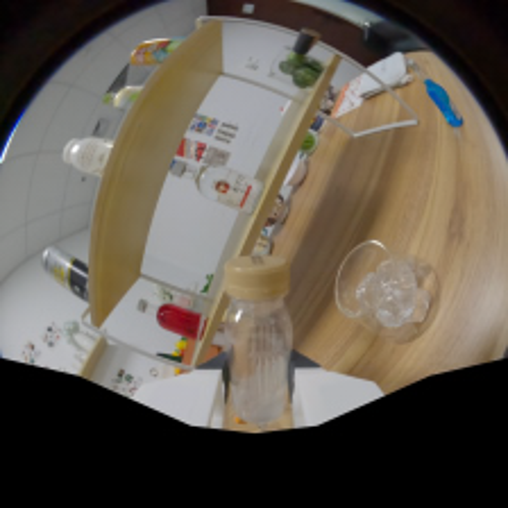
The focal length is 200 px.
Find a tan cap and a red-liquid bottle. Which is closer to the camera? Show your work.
Tan cap: at (255, 275), depth ≈ 8.7 cm
Red-liquid bottle: at (180, 320), depth ≈ 23.6 cm
Compare the depths: 8.7 < 23.6
Answer: tan cap
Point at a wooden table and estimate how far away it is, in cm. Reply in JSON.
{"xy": [386, 182], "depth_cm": 22.6}
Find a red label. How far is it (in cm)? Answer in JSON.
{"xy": [221, 182], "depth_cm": 18.3}
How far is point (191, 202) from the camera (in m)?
1.907
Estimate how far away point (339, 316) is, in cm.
24.5
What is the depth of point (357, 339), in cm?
19.7
